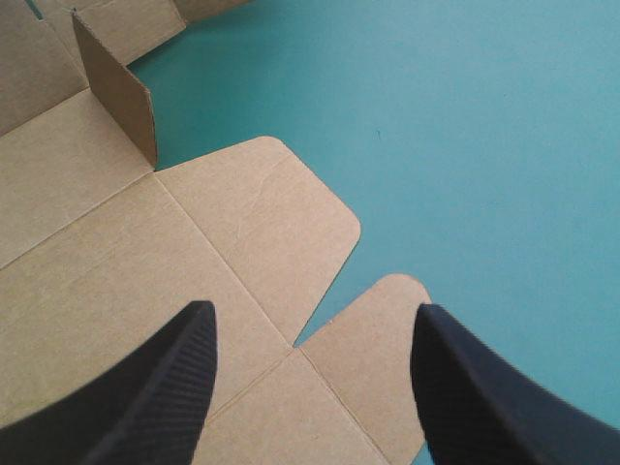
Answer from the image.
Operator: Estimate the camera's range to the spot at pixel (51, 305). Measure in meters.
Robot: 0.337 m
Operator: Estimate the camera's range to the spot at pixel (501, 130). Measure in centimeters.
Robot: 39.7 cm
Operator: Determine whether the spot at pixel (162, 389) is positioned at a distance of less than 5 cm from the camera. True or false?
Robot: False
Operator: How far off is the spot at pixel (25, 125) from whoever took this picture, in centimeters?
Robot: 40.2 cm
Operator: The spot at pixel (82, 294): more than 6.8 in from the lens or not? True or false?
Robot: True
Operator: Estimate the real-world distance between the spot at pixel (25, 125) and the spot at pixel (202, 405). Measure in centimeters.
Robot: 37.8 cm
